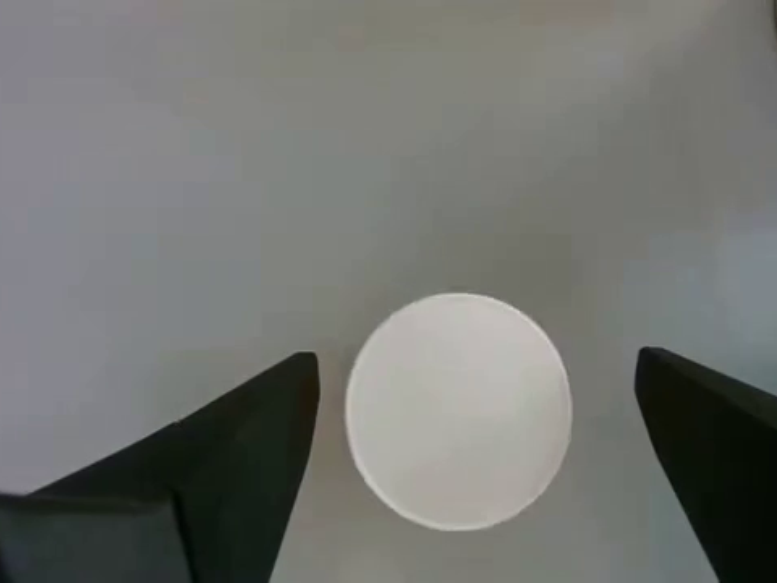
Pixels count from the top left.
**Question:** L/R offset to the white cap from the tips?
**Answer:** 7 mm left

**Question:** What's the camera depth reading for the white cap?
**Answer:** 98 mm

